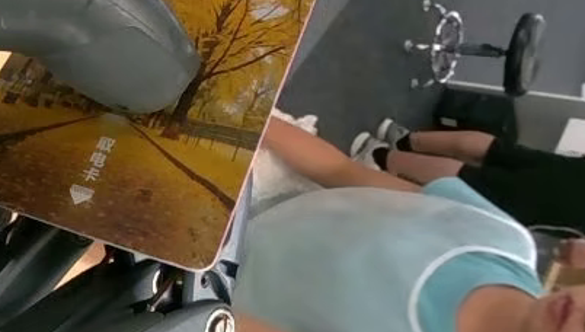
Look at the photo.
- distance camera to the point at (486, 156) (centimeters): 238.4
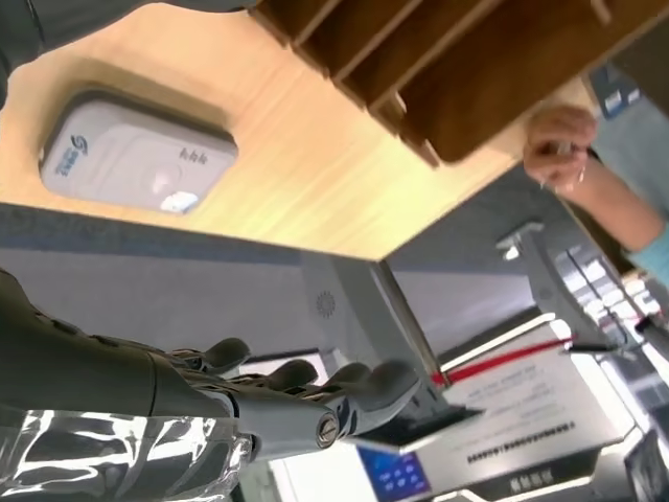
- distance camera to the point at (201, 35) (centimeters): 27.7
